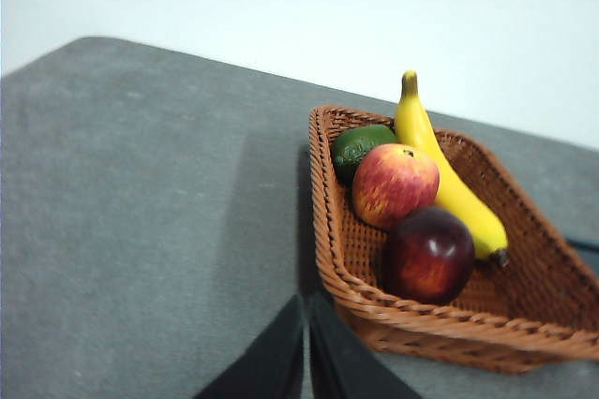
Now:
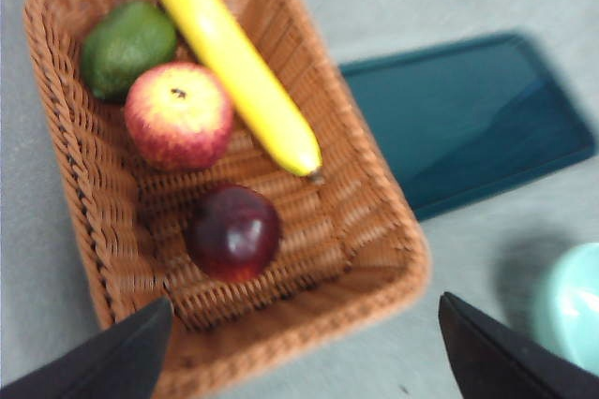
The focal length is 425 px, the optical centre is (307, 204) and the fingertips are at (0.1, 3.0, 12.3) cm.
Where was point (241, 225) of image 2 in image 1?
[440, 238]
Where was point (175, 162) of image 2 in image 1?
[386, 201]
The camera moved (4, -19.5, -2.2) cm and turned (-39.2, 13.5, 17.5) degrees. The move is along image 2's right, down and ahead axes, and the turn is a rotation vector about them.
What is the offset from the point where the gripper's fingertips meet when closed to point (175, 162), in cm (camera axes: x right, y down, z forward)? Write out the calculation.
Same point in image 1: (386, 201)
Lens distortion: small
With the camera's turn undone = (386, 201) rotated by (39.2, -13.5, -17.5) degrees = (230, -157)
Disparity in y = -157 - 162 = -319 px
Pixels from centre = -157 - 204 = -361 px
Depth = (focal length * move down - pixels from centre * move ahead) / disparity = (425 * (-19.5) - (-361) * (-2.2)) / (-319) = (-8287.5 - 794.2) / (-319) = -9081.7 / (-319) = 28.5 cm
Right of the camera = (x - centre x) * depth / focal length = (175 - 307) * 28.5 / 425 = -8.9 cm
Down from the camera = (y - centre y) * depth / focal length = (162 - 204) * 28.5 / 425 = -2.8 cm
Offset = (right, down, depth) - fingertips = (-8.9, -2.8, 28.5) - (0.1, 3.0, 12.3) = (-9.0, -5.8, 16.2) cm
Between the fingers? no
